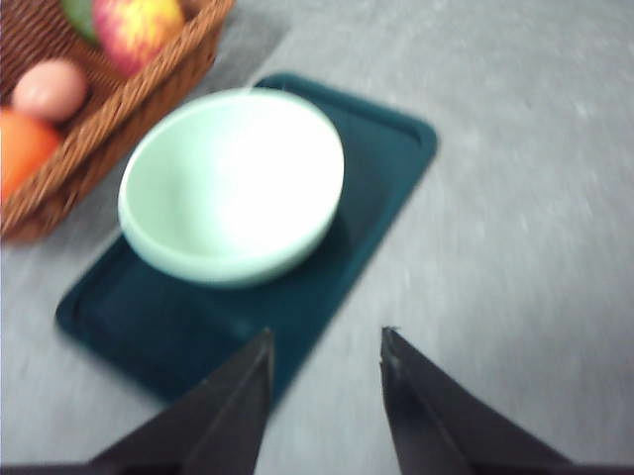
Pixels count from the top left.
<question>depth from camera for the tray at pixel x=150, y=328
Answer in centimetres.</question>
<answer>28.7 centimetres</answer>
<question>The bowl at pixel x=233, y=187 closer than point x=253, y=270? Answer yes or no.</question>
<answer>no</answer>
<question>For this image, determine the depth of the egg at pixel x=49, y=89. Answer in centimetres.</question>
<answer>34.5 centimetres</answer>
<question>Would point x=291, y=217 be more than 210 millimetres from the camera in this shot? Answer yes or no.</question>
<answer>yes</answer>
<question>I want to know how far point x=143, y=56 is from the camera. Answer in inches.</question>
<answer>13.5 inches</answer>
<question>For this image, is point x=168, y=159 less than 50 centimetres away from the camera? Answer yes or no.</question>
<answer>yes</answer>
